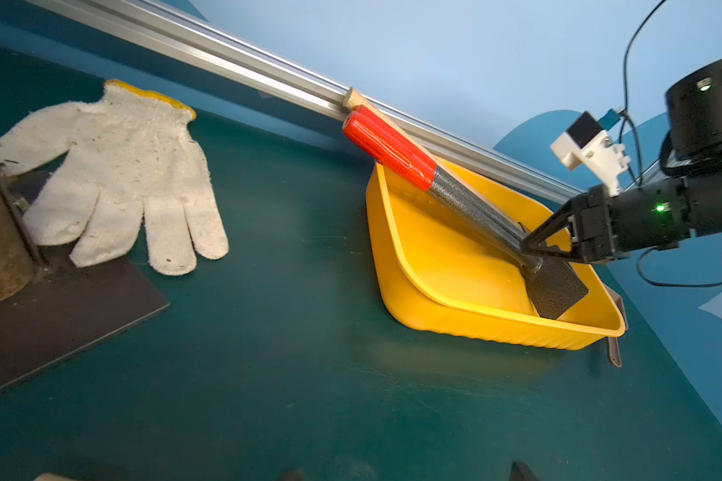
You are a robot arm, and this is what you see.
If the gripper swept sideways toward the white work glove seen at (131,172), which of its sides, right or left, would the gripper reach last, as seen from the camera? left
Would a gripper entering from the right border of the photo reach the white work glove seen at (131,172) sooner than one entering from the left border? no
